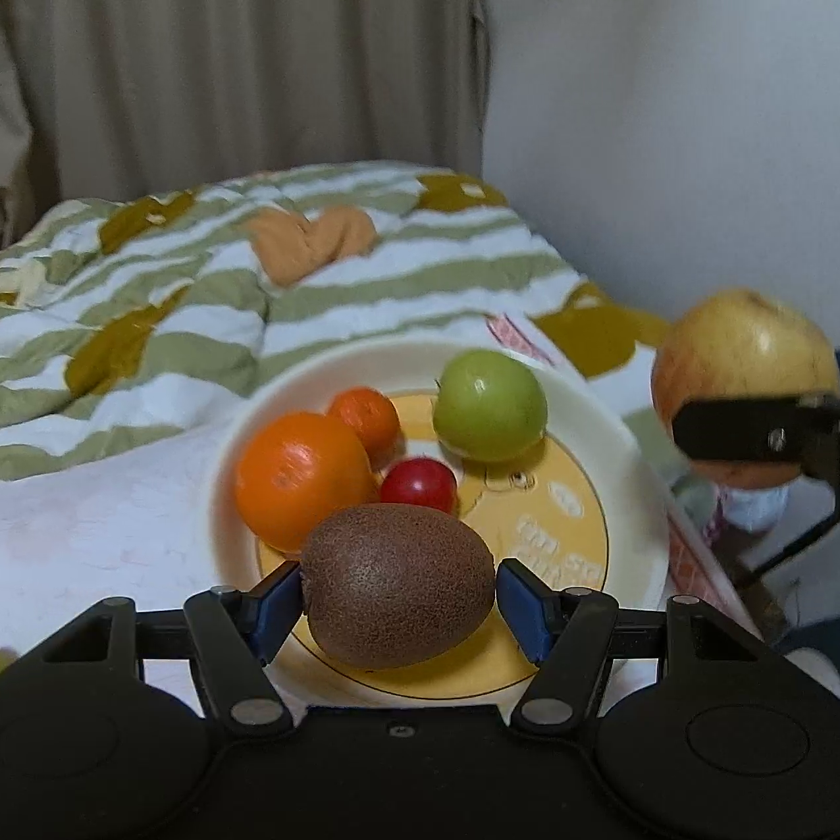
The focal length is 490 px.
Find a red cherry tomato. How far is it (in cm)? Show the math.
Pixel: (419, 486)
Edges: (384, 476), (458, 489)
Span in the image = sqrt((458 - 384)^2 + (489 - 476)^2) = 75 px
Real span ≈ 3.2 cm
Distance from the camera = focal length * real span / span in the image = 490 * 3.2 / 75 = 20.9 cm
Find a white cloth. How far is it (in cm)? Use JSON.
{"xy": [40, 547], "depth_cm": 20.8}
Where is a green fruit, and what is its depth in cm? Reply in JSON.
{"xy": [491, 403], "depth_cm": 21.4}
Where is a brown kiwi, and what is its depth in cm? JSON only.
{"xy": [397, 588], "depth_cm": 13.1}
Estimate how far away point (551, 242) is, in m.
0.98
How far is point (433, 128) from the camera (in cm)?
112.9
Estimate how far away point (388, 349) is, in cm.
25.7
